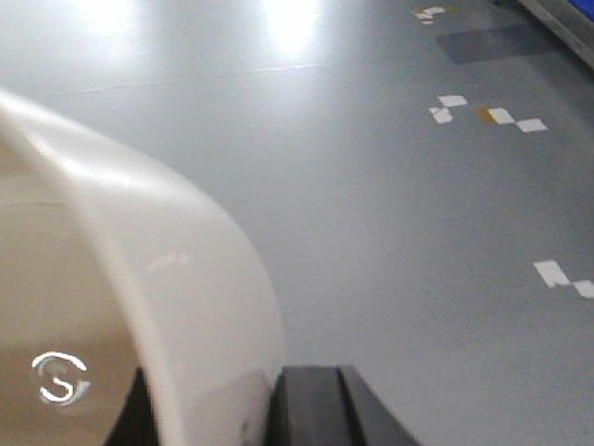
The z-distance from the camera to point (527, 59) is 202 centimetres.
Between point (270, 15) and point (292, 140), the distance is 67 centimetres.
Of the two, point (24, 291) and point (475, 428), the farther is point (475, 428).
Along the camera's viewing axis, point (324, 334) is 131 centimetres out.
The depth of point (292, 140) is 176 centimetres.
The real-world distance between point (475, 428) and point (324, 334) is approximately 31 centimetres.
